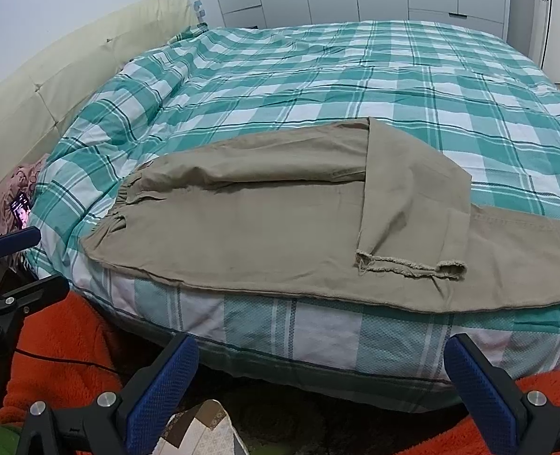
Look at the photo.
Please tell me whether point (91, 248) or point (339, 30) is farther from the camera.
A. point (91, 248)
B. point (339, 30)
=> B. point (339, 30)
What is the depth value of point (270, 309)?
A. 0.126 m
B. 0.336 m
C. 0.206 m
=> B. 0.336 m
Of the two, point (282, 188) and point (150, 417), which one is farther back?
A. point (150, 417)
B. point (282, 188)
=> B. point (282, 188)
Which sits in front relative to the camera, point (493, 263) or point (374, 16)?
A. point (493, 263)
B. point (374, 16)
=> A. point (493, 263)
